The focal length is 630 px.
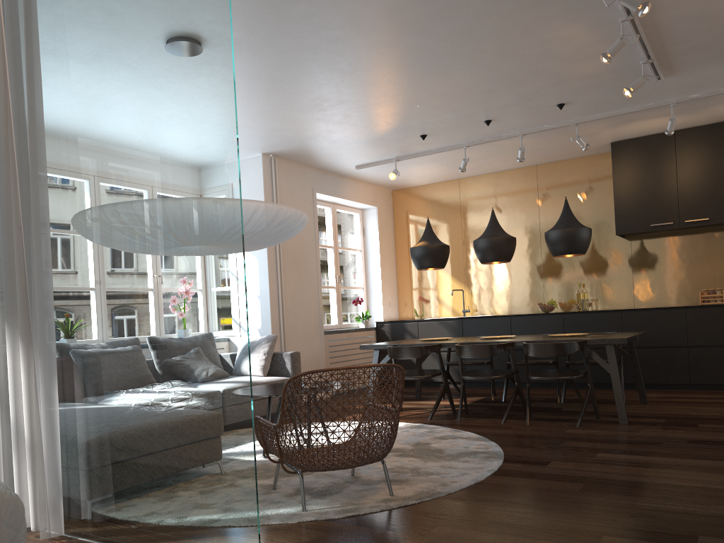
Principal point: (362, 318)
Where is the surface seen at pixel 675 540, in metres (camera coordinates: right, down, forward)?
(1.24, 0.88, 2.48)

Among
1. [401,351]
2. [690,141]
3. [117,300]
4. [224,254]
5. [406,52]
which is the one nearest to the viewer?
[224,254]

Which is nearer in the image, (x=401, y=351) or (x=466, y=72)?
(x=466, y=72)

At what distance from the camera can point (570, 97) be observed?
5.52 m

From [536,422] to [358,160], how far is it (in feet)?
12.3

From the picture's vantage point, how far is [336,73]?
4.68 m

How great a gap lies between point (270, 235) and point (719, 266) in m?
5.50

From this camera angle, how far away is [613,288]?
7.57 m

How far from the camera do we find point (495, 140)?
21.8 ft

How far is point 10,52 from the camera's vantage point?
2.88 metres

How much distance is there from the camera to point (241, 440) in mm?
2330

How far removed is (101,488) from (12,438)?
134 cm

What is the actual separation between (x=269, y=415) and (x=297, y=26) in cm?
263

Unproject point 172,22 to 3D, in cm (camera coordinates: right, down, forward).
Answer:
(-74, -116, 246)

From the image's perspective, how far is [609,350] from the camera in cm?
505

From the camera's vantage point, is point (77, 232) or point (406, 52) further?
point (406, 52)

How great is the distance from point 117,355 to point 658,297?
6.46 m

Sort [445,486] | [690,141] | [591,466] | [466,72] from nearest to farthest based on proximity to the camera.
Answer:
[445,486] < [591,466] < [466,72] < [690,141]

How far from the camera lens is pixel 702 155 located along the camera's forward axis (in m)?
6.61

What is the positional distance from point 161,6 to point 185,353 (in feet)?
4.55

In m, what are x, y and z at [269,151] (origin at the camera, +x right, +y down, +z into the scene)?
(-1.00, -1.79, 6.72)

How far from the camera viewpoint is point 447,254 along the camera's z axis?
20.8ft

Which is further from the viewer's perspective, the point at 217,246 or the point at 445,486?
the point at 445,486
